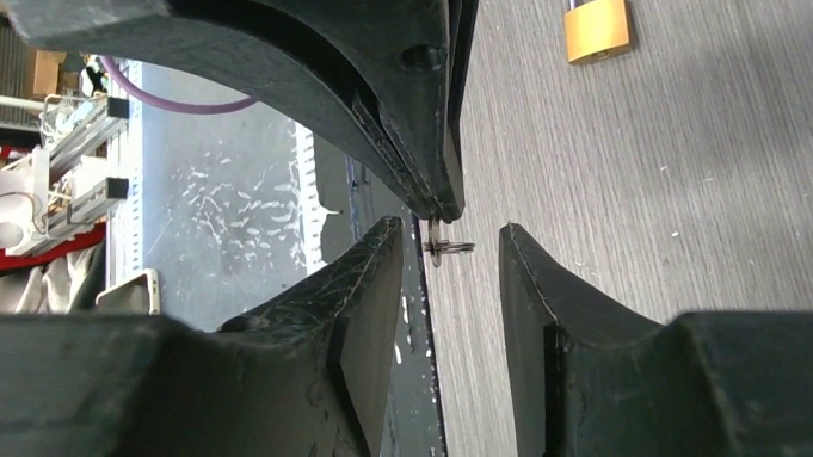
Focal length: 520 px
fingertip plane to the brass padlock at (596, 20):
6.6 inches
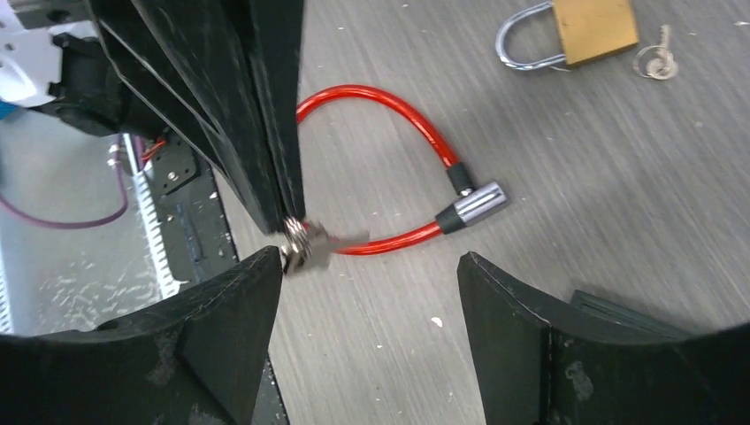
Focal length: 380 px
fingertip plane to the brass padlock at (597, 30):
8.6 inches
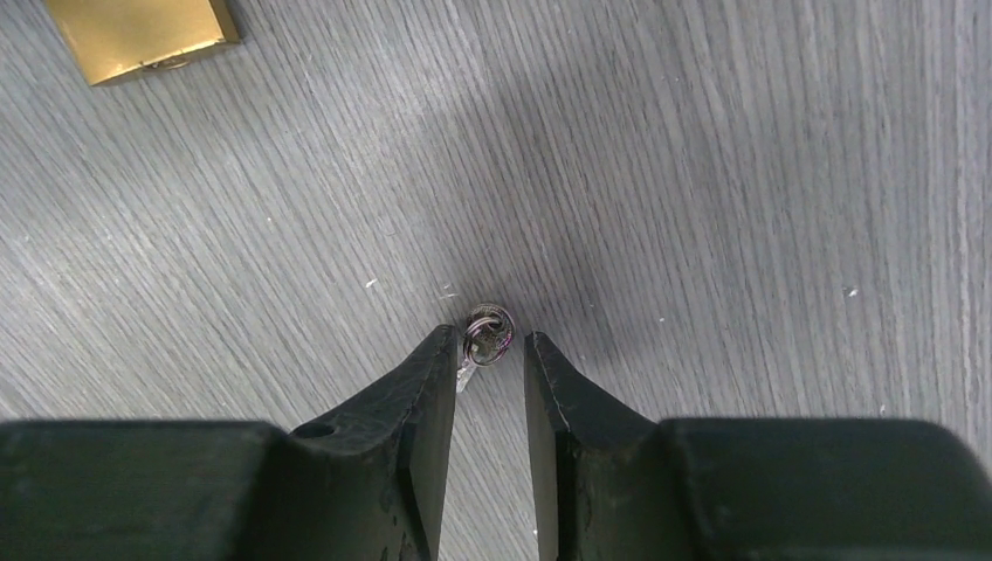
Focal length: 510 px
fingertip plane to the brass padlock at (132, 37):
1.2 inches
